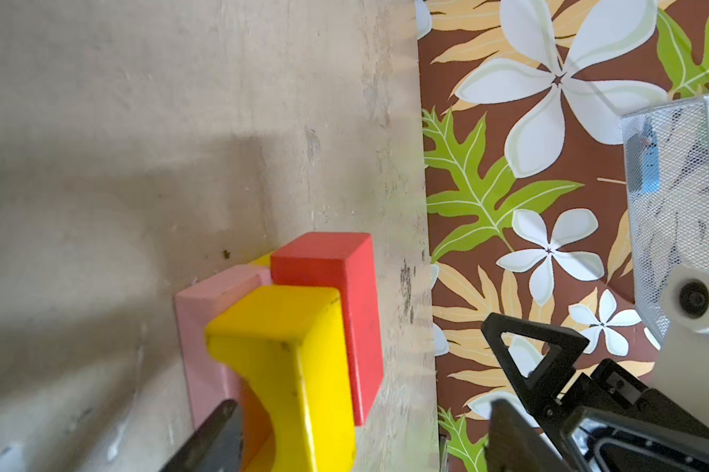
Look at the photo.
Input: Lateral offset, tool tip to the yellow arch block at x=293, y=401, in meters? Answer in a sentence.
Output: To be in line with the yellow arch block at x=293, y=401, the fingertips should slide 0.018 m left.
